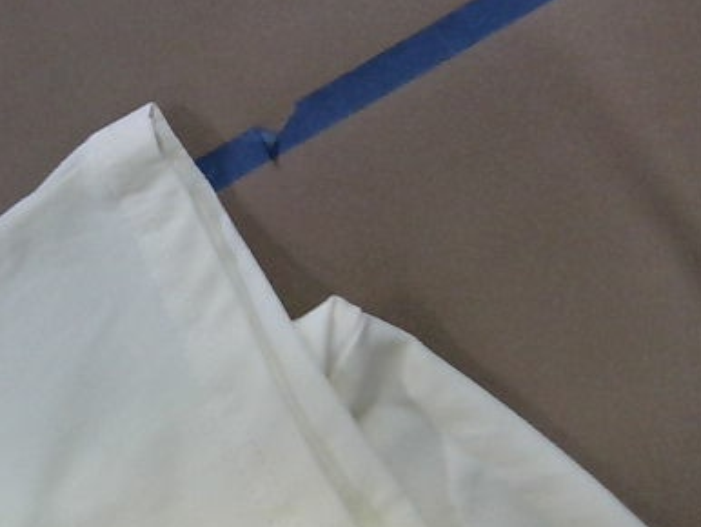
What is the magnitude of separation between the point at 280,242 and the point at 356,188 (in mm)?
24

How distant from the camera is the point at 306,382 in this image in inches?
8.55

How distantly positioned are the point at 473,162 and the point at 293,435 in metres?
0.083

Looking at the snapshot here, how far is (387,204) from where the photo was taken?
215mm

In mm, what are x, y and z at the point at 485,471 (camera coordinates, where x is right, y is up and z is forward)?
(33, -51, 214)

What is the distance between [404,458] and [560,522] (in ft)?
0.129

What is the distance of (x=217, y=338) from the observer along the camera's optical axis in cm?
22.0

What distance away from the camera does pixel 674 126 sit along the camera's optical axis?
207 mm

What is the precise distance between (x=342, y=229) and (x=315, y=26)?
53 mm

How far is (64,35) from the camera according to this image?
220 mm

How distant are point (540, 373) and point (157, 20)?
0.439 feet

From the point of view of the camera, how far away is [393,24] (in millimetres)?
212

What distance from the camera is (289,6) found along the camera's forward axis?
0.214 metres

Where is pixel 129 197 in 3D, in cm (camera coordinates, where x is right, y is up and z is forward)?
(-5.9, 1.8, 21.9)

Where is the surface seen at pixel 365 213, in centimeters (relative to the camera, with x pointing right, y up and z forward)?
(0.4, 1.3, 21.6)

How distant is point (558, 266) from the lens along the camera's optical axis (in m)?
0.212

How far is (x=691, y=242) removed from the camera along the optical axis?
0.209m

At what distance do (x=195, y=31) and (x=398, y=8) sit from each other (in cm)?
5.4
